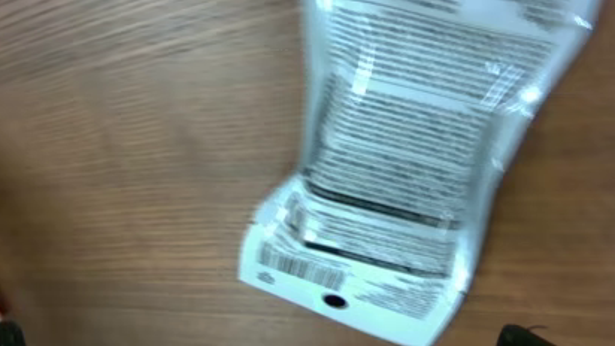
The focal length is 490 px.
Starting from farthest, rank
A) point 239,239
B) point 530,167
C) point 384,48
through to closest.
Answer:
point 239,239, point 530,167, point 384,48

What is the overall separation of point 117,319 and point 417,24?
202 mm

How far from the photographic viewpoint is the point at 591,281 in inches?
6.59

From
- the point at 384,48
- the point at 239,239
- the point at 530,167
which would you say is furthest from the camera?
the point at 239,239

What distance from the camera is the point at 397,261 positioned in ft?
0.54

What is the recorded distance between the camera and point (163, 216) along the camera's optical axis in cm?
20.4

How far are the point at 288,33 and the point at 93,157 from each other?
0.10 m

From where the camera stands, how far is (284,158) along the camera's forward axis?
17.8 centimetres

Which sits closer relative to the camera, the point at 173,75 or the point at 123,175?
the point at 173,75

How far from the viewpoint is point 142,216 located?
0.21m

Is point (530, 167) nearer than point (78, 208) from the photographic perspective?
Yes

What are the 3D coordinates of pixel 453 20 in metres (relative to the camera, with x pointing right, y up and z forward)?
(0.038, 0.041, 0.132)

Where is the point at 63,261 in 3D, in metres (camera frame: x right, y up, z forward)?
(-0.124, -0.045, 0.234)

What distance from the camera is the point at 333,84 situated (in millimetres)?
142

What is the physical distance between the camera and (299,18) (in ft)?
0.51

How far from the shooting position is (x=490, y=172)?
147 mm

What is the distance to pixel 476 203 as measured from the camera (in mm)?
151

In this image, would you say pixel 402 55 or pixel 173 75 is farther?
pixel 173 75

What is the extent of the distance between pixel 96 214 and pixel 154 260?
0.113ft

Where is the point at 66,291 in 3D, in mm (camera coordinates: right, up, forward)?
(-126, -62, 242)

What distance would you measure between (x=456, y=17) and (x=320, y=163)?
0.183 ft

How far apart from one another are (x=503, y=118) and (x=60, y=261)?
21.2 cm

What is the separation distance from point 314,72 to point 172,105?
6.2 cm
